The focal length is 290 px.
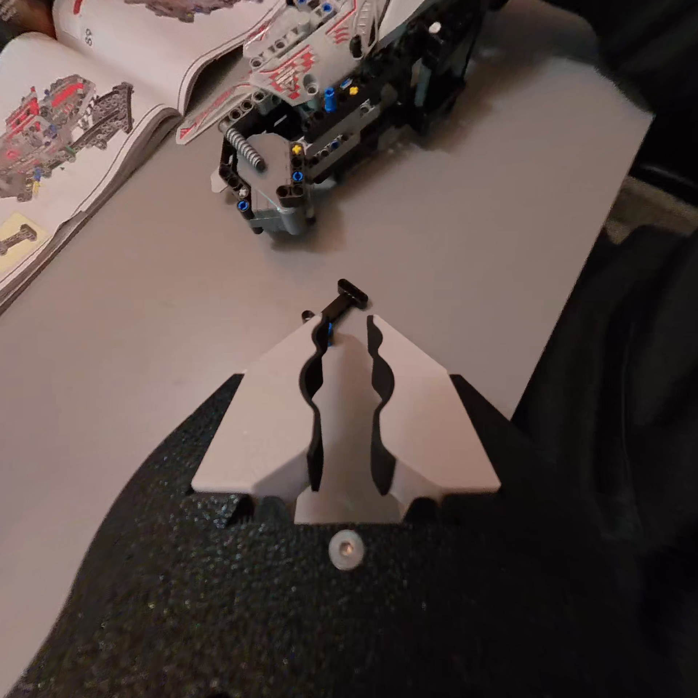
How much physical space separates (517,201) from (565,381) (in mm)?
128

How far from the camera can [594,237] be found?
202 millimetres

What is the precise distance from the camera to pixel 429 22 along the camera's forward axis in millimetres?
155

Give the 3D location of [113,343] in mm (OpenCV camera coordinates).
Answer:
(-150, -4, 186)

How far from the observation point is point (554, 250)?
0.200m

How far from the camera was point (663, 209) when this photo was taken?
0.256 m

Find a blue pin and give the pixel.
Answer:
(331,334)

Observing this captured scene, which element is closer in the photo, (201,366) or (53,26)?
(201,366)

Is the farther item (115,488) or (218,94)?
(218,94)

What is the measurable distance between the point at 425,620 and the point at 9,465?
24.7 centimetres

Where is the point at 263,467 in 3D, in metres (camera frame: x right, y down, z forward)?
(-0.020, 0.027, 0.067)

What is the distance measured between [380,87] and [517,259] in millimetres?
134

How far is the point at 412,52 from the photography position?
0.532ft

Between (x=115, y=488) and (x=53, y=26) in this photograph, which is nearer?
(x=115, y=488)

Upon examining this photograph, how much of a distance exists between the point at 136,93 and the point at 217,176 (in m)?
0.091

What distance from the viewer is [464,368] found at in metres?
0.184

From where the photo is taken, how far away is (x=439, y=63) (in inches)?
6.36

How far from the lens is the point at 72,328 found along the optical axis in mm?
188
